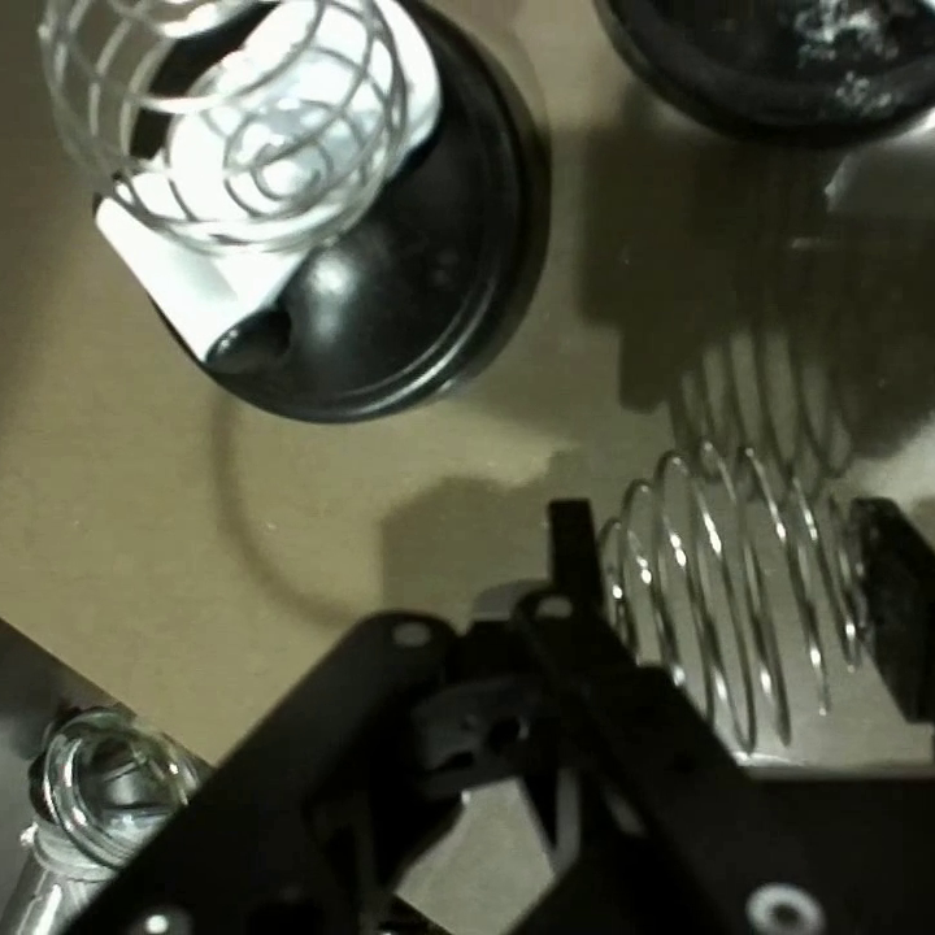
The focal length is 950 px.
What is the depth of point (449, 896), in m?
0.25
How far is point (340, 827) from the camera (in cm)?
9.2
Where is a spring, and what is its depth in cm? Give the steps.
Position in the image: (696, 573)
Endpoints: (635, 482), (827, 665)
Apparent size = √((827 − 635)² + (665 − 482)²) = 265 px
Physical size ≈ 5.8 cm
Depth = focal length × physical size ÷ apparent size = 950 × 5.8 ÷ 265 = 20.8 cm
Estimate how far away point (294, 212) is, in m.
0.17
